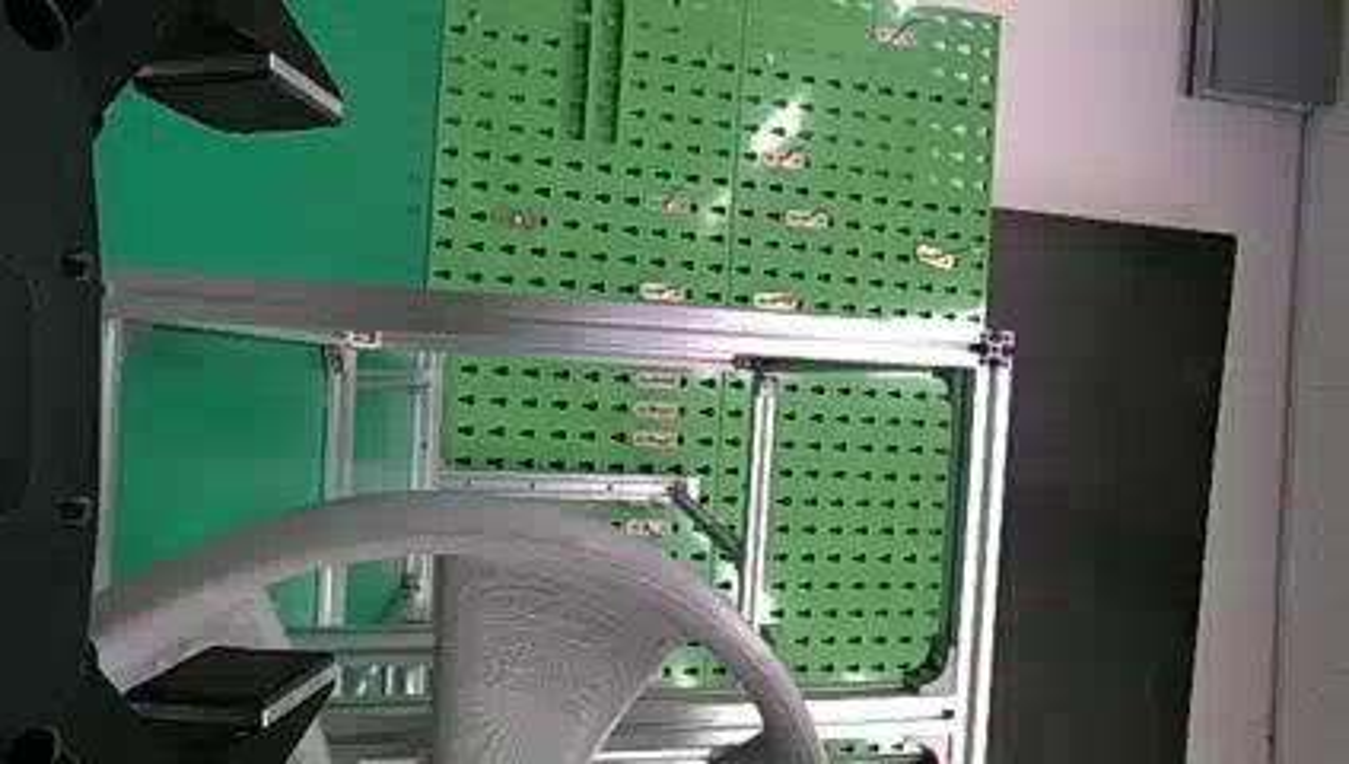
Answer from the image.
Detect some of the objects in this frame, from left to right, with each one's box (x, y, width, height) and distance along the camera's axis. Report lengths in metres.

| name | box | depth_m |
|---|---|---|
| gray mesh chair | [95, 490, 732, 274] | 0.225 |
| aluminum frame | [105, 271, 907, 493] | 0.330 |
| aluminum frame | [315, 344, 45, 283] | 0.650 |
| aluminum frame | [391, 353, 54, 268] | 1.073 |
| green pegboard | [430, 0, 569, 322] | 1.201 |
| aluminum frame | [439, 471, 261, 35] | 1.120 |
| green pegboard | [442, 360, 309, 328] | 1.126 |
| aluminum frame | [738, 376, 41, 257] | 0.734 |
| green pegboard | [767, 372, 197, 316] | 1.246 |
| black panel | [989, 213, 245, 551] | 1.422 |
| gray wall box | [1193, 0, 150, 108] | 1.511 |

